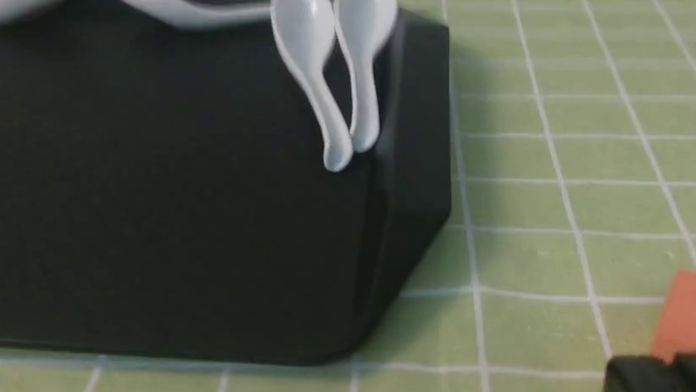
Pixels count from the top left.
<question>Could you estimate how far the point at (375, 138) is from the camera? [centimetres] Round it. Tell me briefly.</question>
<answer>Depth: 38 cm.</answer>
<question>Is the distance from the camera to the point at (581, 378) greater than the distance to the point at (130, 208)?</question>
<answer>no</answer>
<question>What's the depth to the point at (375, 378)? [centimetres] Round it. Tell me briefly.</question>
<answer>I'd say 28 cm.</answer>
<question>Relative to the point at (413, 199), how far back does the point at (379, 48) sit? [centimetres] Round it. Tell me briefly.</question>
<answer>The point at (379, 48) is farther by 11 cm.</answer>
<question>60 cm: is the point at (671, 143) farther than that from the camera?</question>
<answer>no</answer>
